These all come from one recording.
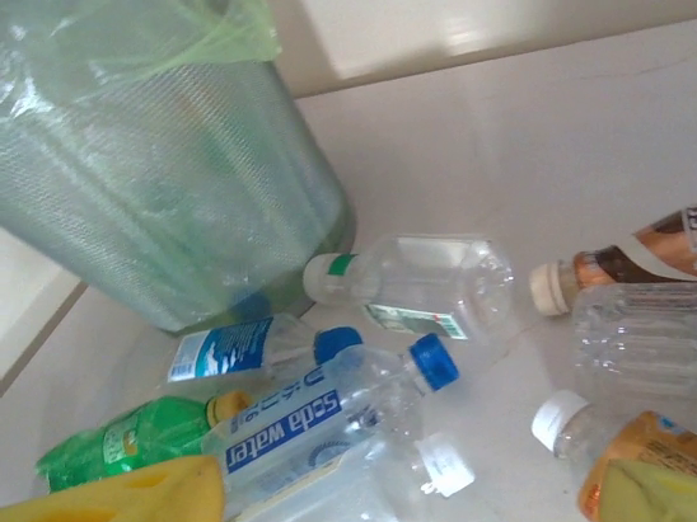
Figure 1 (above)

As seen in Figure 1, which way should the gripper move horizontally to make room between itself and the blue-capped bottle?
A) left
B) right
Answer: A)
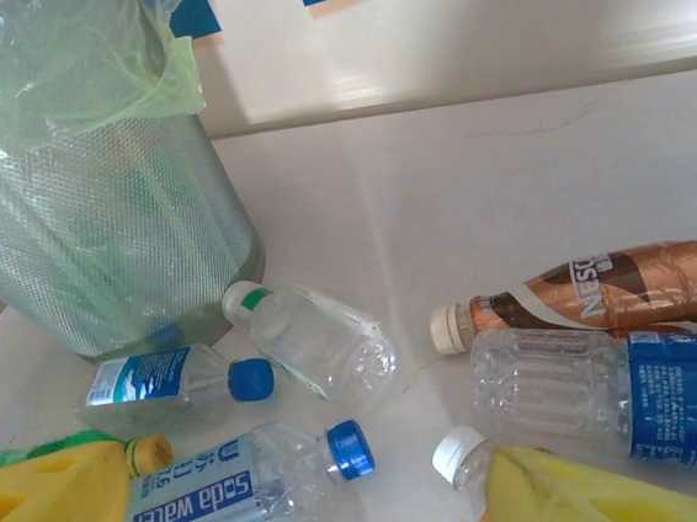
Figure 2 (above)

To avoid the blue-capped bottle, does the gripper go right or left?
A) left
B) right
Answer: B)
